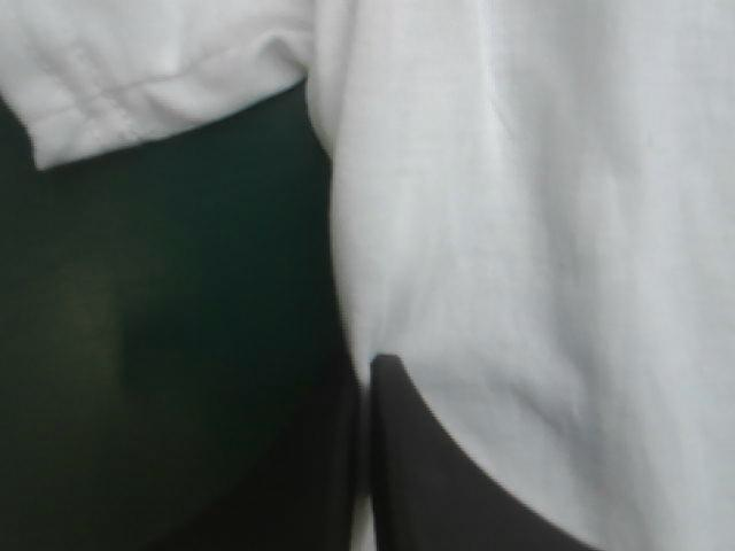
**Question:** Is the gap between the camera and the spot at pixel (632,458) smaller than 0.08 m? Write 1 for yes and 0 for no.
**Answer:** 0

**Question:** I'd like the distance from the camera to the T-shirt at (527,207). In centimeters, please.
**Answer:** About 12.6 cm

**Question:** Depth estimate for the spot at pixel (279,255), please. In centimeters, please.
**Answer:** About 11.6 cm

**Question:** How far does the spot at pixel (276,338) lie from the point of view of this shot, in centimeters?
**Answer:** About 12.0 cm

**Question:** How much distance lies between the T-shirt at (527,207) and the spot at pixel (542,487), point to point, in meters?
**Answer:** About 0.063 m

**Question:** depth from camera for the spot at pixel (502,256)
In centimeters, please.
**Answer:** About 12.6 cm

